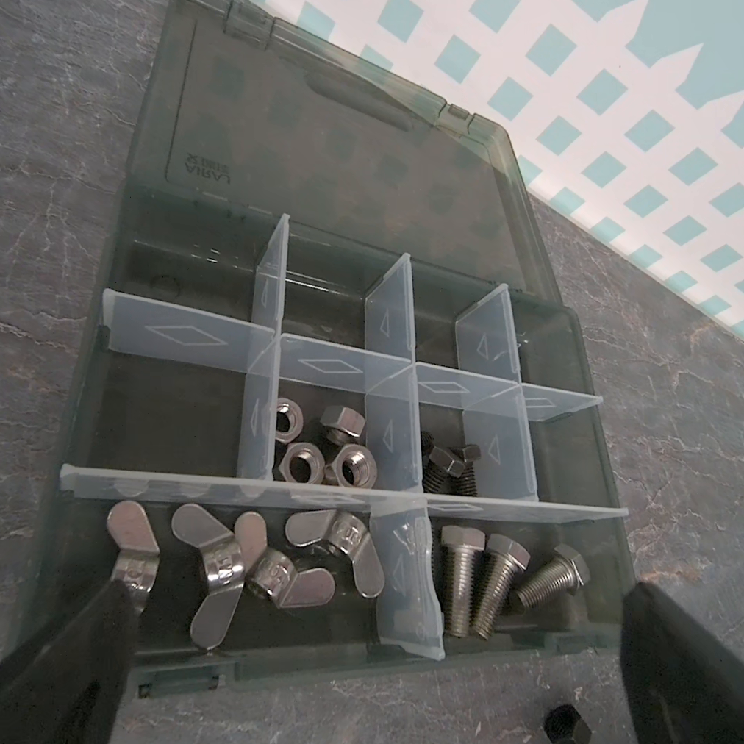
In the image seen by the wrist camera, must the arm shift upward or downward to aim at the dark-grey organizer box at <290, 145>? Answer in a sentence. In the camera picture, the vertical way to aim at the dark-grey organizer box is up.
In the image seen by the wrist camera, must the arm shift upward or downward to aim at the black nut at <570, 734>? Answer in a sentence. In the camera picture, the vertical way to aim at the black nut at <570, 734> is down.
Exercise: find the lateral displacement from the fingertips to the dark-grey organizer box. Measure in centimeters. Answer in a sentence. The lateral shift required before the jaws line up with the dark-grey organizer box is 5.2 cm left.
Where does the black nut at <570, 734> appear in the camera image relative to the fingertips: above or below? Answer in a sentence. In the camera image, the black nut at <570, 734> is below the fingertips.
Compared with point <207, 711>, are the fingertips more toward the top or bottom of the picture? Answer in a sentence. The fingertips are nearer the top of the picture than point <207, 711>.
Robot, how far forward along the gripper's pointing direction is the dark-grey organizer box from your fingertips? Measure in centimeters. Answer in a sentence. Measured along the approach axis, the fingertips are short of the dark-grey organizer box by 30.1 cm.
